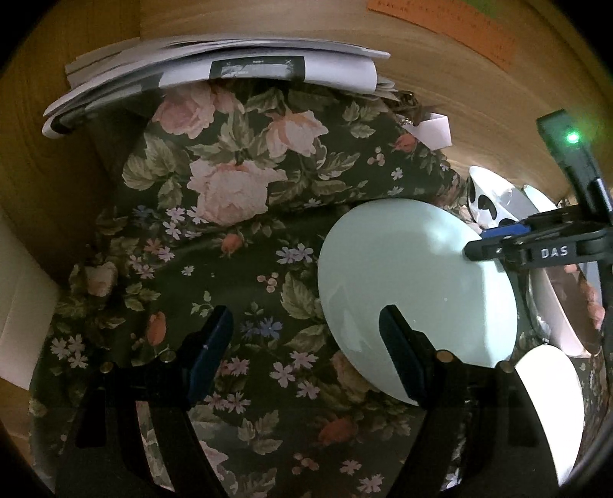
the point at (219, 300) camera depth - 14.7 cm
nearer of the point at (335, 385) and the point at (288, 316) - The point at (335, 385)
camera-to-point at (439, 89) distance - 20.2 cm
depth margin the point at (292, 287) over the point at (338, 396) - 4.4 cm
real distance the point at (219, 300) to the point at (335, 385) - 9.2 cm
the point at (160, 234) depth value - 15.3 cm
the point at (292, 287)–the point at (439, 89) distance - 28.0 cm
